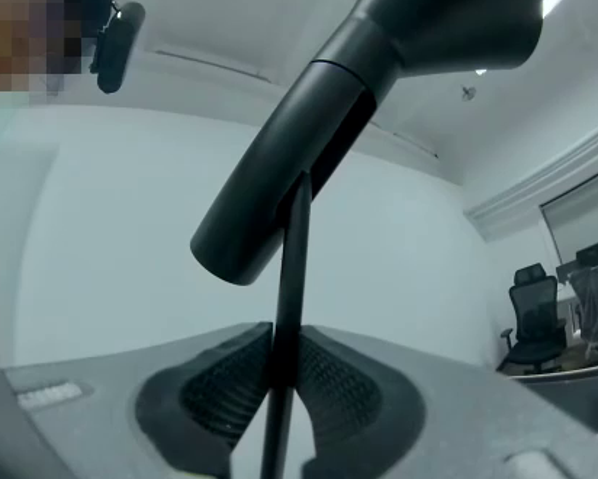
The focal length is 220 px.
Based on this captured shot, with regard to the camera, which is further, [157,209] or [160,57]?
[160,57]

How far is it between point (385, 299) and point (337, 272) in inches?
17.78

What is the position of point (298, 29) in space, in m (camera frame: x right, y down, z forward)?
(0.037, -2.040, 1.603)

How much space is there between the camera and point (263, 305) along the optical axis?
114.2cm

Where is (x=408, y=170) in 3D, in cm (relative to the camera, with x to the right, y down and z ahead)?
(127.7, -77.3, 233.8)

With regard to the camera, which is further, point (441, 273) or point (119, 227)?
point (441, 273)

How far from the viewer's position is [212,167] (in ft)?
4.155

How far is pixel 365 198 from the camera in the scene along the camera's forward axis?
1798 mm

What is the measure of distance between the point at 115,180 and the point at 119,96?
1.211 meters

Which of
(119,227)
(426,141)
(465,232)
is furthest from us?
(426,141)

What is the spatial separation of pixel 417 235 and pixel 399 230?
0.834 feet

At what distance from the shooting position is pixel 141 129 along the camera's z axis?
1.118 metres

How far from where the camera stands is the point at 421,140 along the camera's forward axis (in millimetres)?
3208

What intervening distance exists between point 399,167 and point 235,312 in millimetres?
2208

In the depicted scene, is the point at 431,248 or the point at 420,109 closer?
the point at 431,248

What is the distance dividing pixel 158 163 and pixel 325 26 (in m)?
1.947

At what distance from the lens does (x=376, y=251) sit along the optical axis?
165.4 centimetres

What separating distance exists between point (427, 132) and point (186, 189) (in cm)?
362.2

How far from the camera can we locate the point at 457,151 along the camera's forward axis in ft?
10.089

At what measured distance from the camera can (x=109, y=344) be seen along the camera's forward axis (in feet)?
2.430

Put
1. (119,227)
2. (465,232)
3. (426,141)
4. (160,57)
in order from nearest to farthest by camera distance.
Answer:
(119,227)
(160,57)
(465,232)
(426,141)

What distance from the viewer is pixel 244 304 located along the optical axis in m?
1.099

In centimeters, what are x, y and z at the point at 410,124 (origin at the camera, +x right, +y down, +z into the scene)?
(171.4, -170.5, 289.5)
